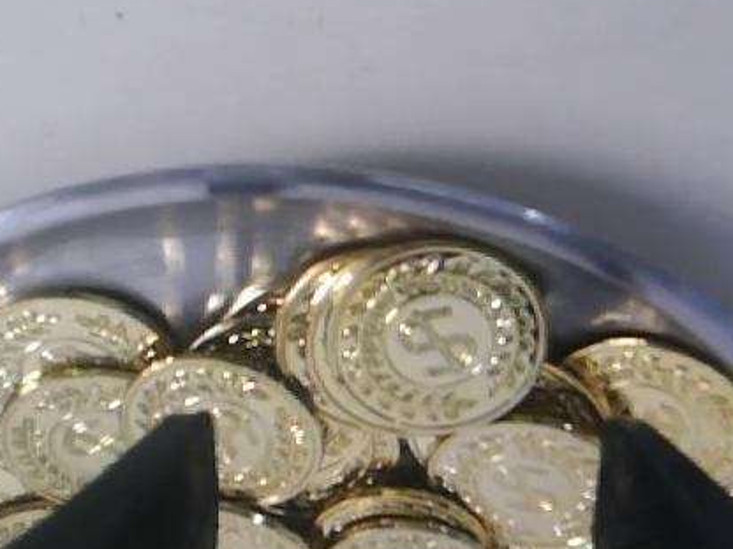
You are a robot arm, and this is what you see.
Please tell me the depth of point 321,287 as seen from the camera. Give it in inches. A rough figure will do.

5in.

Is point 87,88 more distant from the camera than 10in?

No.

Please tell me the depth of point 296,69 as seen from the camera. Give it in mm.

122mm.

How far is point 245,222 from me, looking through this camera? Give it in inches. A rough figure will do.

5in.

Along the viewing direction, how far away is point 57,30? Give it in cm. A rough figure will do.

12cm.

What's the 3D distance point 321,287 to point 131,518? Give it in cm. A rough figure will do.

5cm.

